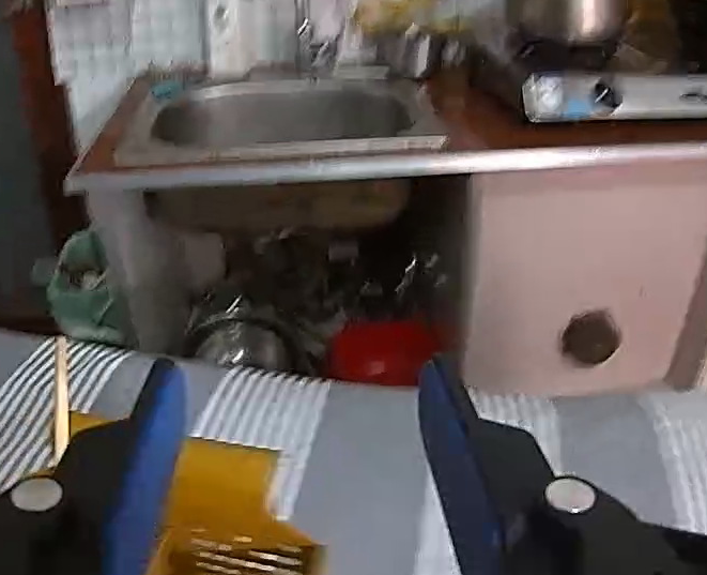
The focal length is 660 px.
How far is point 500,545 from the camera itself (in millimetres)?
81

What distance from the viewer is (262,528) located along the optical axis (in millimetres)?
273

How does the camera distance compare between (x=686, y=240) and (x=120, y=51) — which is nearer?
(x=686, y=240)

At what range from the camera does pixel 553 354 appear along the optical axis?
1.300 metres

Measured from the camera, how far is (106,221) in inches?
38.45

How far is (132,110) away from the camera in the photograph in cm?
116.5

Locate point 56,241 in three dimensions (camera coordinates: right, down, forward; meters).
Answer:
(-0.784, -0.107, 1.613)

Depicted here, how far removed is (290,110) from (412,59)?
32.7cm

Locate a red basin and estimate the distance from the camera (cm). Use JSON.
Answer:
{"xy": [381, 345], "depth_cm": 137.2}

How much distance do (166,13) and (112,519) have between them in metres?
1.450

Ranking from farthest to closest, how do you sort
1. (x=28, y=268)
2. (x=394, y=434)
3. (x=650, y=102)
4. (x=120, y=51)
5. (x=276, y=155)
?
1. (x=28, y=268)
2. (x=120, y=51)
3. (x=650, y=102)
4. (x=276, y=155)
5. (x=394, y=434)

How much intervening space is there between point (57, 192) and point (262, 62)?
2.082 feet

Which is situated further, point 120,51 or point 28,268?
point 28,268

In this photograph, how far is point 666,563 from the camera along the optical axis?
0.244ft

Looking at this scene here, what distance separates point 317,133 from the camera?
1.089m

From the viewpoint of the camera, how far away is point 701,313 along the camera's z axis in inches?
51.33

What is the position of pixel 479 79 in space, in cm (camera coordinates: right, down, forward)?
(26.2, -41.5, 127.4)

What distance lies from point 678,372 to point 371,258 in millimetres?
782

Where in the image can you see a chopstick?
(60, 394)
